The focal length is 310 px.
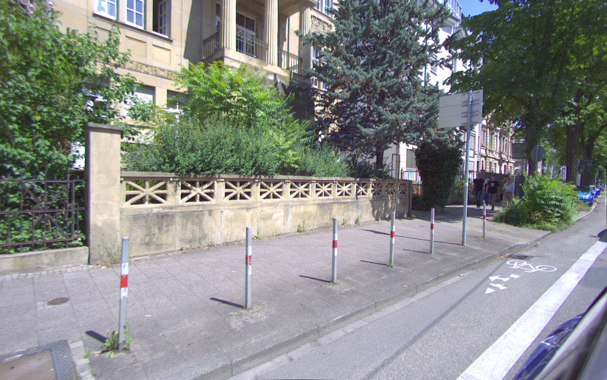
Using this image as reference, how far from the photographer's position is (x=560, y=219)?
11.4 m

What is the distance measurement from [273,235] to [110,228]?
339cm

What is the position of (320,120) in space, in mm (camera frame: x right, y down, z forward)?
(734, -2183, 10778)

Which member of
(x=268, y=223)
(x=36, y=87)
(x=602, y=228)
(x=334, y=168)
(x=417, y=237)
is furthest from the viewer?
(x=602, y=228)

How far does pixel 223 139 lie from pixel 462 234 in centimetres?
676

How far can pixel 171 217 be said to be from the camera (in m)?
5.62

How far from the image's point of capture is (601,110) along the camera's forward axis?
2377cm

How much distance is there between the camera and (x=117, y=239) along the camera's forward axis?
4.96 m

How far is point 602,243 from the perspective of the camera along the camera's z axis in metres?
8.41

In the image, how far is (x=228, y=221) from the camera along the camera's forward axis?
21.2ft

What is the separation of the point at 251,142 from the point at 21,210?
4.07 meters

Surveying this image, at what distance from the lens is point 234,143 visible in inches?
284

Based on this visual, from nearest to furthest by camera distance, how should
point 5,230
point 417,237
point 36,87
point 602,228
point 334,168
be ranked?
point 5,230
point 36,87
point 417,237
point 334,168
point 602,228

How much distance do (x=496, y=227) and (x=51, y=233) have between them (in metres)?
11.7

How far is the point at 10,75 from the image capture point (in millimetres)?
4380

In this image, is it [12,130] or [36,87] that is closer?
[12,130]

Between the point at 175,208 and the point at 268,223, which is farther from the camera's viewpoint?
the point at 268,223

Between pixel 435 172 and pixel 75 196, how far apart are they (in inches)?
519

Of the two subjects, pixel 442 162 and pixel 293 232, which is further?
pixel 442 162

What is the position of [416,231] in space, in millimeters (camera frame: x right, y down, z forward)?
(3242, 1205, 8667)

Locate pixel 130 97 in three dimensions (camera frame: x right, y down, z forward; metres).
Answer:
(-2.99, -1.51, 5.54)

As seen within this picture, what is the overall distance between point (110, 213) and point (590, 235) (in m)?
12.8

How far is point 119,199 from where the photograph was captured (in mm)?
6138
